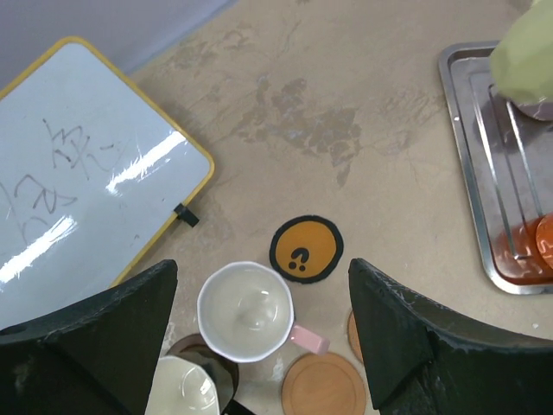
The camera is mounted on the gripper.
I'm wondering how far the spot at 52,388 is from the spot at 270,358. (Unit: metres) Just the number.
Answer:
0.341
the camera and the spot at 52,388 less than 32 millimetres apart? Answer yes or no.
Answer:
no
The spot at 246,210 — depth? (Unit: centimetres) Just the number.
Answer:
43.1
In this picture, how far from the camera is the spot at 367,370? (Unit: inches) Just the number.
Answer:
4.6
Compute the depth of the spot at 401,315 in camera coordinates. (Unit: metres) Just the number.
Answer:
0.086
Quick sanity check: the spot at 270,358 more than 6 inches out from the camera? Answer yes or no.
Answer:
yes
